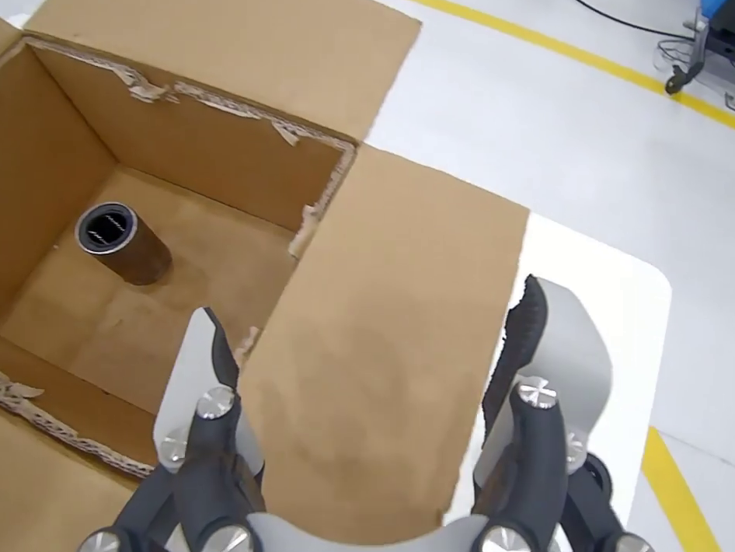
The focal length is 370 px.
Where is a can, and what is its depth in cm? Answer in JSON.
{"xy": [120, 242], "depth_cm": 30.3}
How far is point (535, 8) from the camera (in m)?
1.565
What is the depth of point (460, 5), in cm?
152.5
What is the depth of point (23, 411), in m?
0.183
